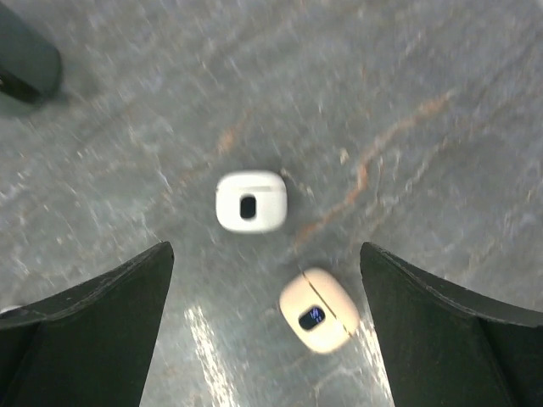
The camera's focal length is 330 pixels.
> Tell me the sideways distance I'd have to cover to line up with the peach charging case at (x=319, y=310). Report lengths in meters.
Maybe 0.035 meters right.
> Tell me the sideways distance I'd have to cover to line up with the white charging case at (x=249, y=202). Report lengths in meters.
Maybe 0.012 meters left.
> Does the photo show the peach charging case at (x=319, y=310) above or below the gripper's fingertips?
In the photo, the peach charging case at (x=319, y=310) is below the gripper's fingertips.
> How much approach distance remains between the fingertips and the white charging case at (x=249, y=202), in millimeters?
About 77 millimeters.
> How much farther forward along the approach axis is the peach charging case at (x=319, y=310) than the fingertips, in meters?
0.008 meters more.
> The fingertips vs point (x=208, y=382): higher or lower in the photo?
The fingertips are higher in the photo.
